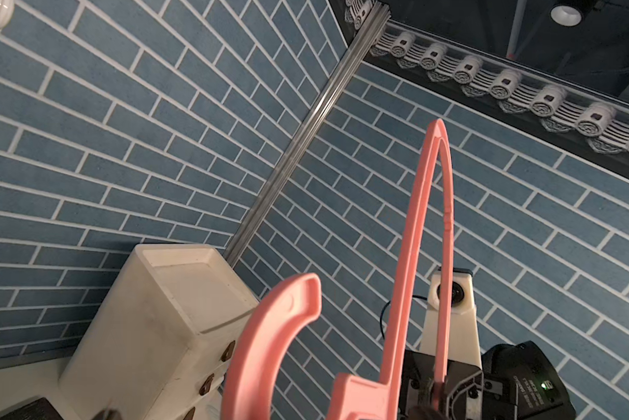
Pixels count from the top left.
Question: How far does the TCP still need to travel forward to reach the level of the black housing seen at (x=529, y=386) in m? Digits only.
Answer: 0.152

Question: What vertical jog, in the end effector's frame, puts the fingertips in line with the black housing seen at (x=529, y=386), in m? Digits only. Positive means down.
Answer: +0.180

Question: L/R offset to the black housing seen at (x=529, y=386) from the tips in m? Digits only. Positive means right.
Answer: +0.238

